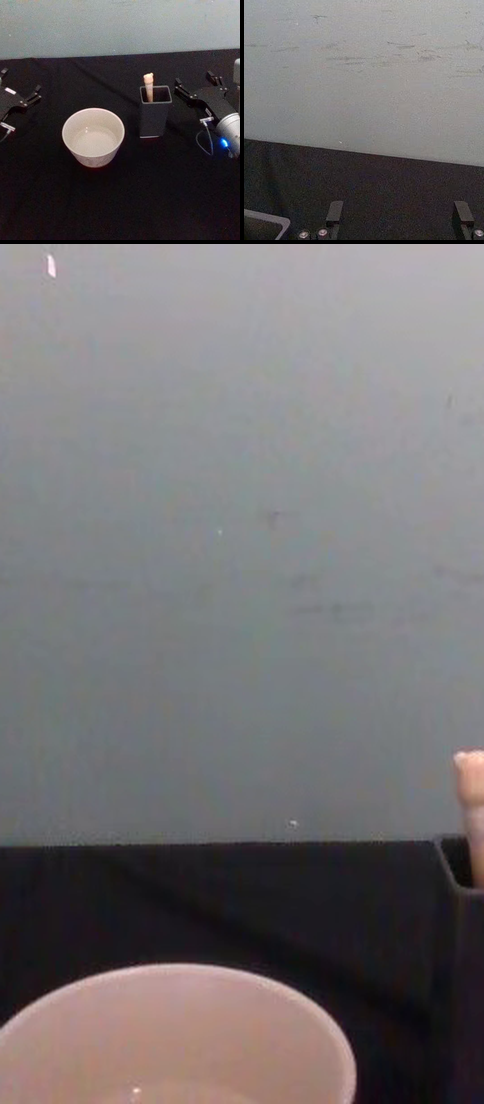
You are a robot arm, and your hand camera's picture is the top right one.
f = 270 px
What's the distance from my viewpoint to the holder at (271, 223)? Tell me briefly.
Relative to the camera, the holder at (271, 223) sits at a depth of 0.170 m.
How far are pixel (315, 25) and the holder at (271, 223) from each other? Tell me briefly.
As the crow flies, pixel (315, 25) to the holder at (271, 223) is 0.313 m.
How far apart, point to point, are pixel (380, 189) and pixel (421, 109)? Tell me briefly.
A string stretched from pixel (380, 189) to pixel (421, 109) would measure 0.136 m.
